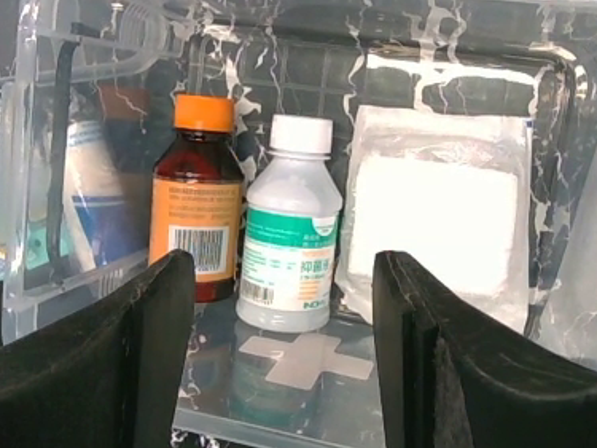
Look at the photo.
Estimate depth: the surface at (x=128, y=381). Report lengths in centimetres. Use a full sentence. The surface at (x=128, y=381) has a depth from the camera of 9.4 cm.
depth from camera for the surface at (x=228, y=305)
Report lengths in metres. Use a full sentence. The distance from the camera to the surface at (x=228, y=305) is 0.318 m.
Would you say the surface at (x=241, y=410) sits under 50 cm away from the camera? yes
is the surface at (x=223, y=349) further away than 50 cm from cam no
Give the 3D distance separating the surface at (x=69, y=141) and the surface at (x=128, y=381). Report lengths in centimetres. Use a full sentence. A string stretched from the surface at (x=69, y=141) to the surface at (x=128, y=381) would measure 16.4 cm.
